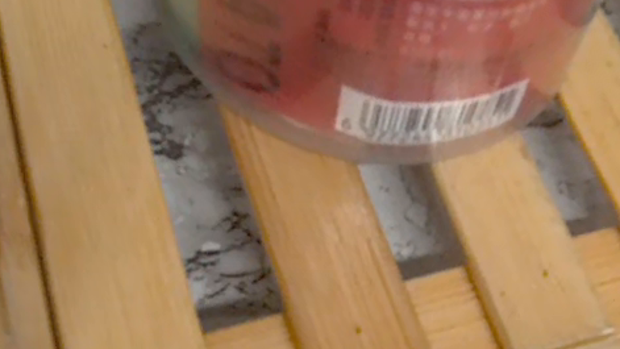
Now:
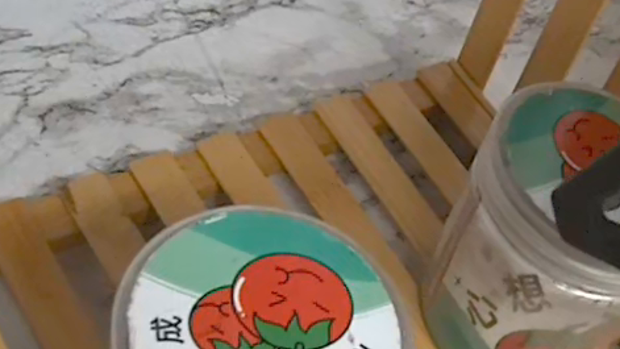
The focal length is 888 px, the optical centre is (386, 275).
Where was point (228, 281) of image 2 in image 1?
out of view
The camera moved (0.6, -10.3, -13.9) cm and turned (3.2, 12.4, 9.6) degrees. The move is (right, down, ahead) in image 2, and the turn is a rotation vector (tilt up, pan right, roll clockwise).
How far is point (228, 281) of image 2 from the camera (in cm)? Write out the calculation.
Same point in image 1: out of view, so can't triangulate
Estimated depth ≈ 24.4 cm
